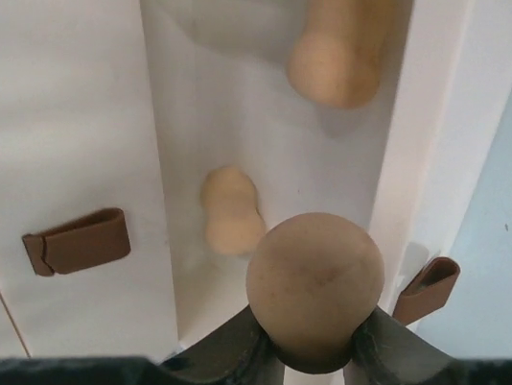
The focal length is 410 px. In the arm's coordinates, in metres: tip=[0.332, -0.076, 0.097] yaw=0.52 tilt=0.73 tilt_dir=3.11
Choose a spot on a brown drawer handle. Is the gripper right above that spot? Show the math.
Brown drawer handle: at (83, 244)
Going straight down, the gripper lands at: (413, 202)
Offset right in the picture ≈ -0.089 m
Offset up in the picture ≈ 0.003 m
Picture right, in the arm's axes = (cos(yaw), sin(yaw)) = (cos(0.52), sin(0.52)) = (0.868, 0.497)
Picture up, in the arm's axes = (-sin(yaw), cos(yaw)) = (-0.497, 0.868)
Move = offset right × picture right + offset up × picture up = -0.089 × (0.868, 0.497) + 0.003 × (-0.497, 0.868) = (-0.079, -0.042) m
Target = tip + move = (0.332, -0.076) + (-0.079, -0.042) = (0.253, -0.118) m
Distance to move = √((-0.079)² + (-0.042)²) = 0.089 m
Lined up (within 0.02 m)? 0.089 ≥ 0.02, so no
